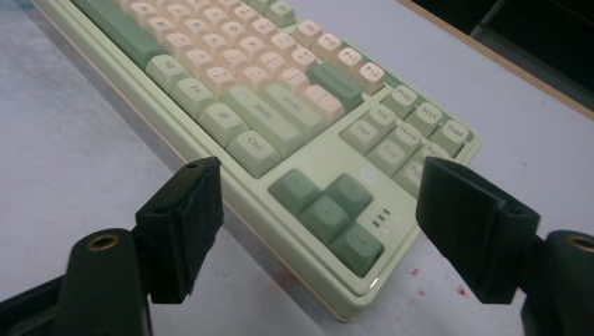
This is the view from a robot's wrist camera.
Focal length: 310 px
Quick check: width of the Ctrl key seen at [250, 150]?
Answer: 0.021m
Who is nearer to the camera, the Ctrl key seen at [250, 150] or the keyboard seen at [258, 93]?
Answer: The Ctrl key
